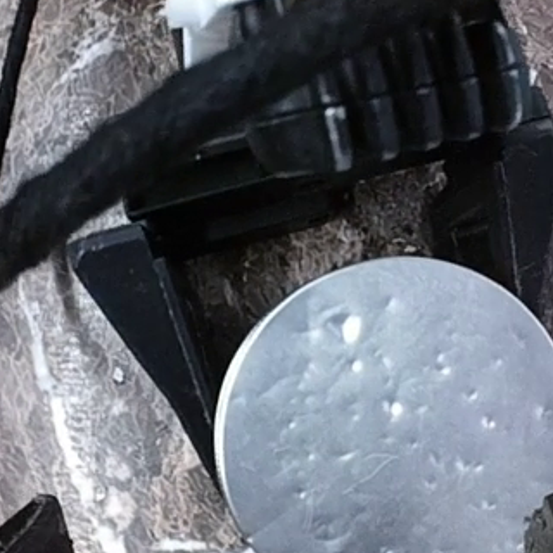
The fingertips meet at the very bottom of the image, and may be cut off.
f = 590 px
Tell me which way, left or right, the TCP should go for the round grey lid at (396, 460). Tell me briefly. Right.
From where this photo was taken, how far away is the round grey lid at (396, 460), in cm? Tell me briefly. It's roughly 11.9 centimeters from the lens.
